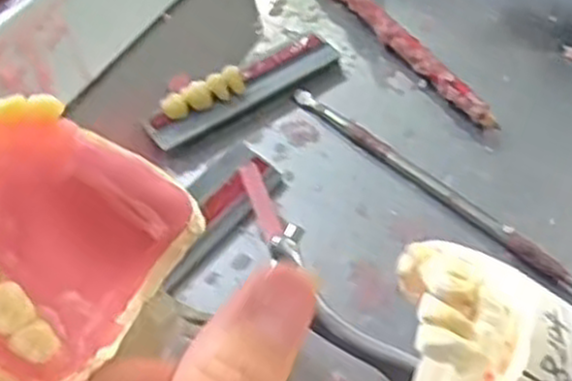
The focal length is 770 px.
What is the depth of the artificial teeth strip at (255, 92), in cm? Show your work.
Endpoints: (147, 135), (331, 44)
Real size ≈ 8.3 cm
Size in pixels = √((331 - 147)² + (135 - 44)²) = 205 px
Depth = focal length × real size / size in pixels = 770 × 8.3 / 205 = 31.2 cm
